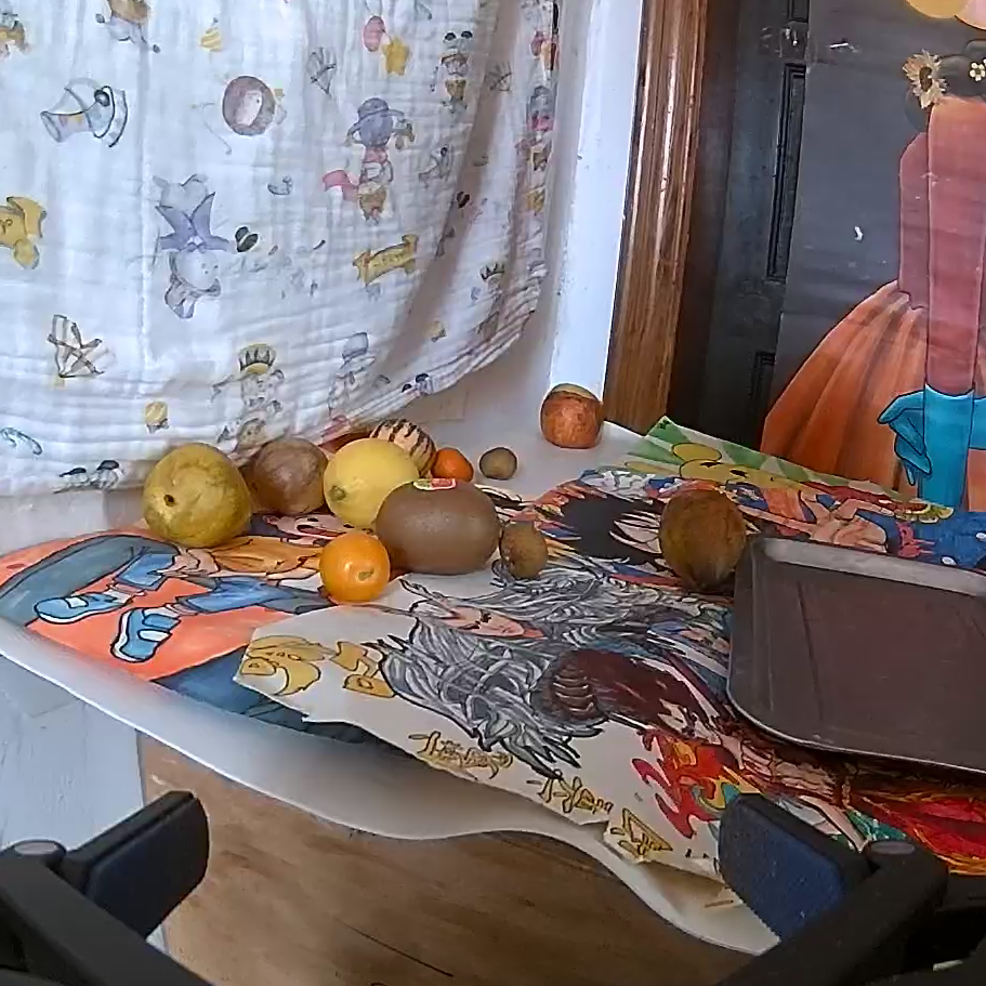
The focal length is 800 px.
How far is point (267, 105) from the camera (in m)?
0.358
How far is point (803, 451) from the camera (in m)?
1.009
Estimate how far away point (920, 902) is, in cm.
7.7
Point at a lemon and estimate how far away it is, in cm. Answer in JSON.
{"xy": [363, 472], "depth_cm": 44.8}
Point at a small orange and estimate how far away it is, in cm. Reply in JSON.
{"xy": [351, 564], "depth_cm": 35.1}
